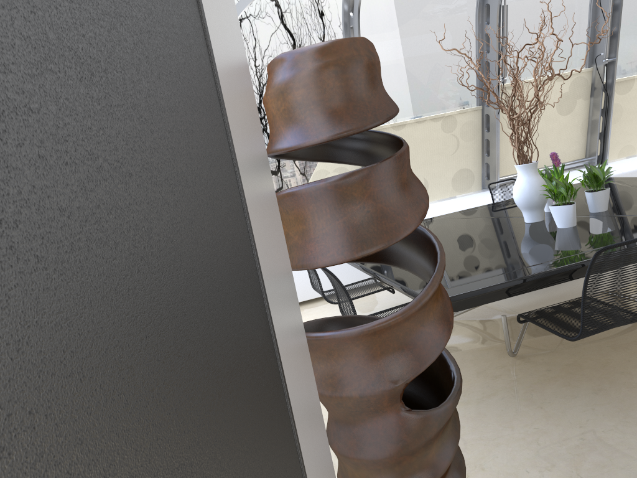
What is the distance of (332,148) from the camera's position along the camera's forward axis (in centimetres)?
175

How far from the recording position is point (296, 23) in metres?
5.54

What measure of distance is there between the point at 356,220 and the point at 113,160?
1.16m

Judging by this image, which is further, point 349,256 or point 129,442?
point 349,256

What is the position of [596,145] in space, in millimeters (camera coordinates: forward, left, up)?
(6852, -3457, 1163)

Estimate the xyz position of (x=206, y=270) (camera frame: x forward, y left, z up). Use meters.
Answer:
(0.37, 0.08, -0.02)

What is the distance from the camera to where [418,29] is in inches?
234

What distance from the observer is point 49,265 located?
0.19m

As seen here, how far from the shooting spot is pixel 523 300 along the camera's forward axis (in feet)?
10.7

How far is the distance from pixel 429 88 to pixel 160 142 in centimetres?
626

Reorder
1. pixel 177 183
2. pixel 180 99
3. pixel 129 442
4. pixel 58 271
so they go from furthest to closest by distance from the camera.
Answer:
pixel 180 99 → pixel 177 183 → pixel 129 442 → pixel 58 271

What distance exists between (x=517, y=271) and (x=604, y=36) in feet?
15.6

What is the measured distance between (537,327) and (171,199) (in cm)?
416

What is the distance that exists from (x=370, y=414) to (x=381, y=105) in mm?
830

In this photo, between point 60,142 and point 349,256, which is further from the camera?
point 349,256

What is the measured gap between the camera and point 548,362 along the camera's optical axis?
3468 mm

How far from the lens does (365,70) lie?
1429mm

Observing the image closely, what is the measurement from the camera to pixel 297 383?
32.1 inches

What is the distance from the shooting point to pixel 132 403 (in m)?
0.23

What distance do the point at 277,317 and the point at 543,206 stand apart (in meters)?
3.68

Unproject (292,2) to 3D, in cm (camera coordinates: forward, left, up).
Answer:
(537, 26, 230)

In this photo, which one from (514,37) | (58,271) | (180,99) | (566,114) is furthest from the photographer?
(566,114)

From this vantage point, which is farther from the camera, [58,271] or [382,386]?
[382,386]
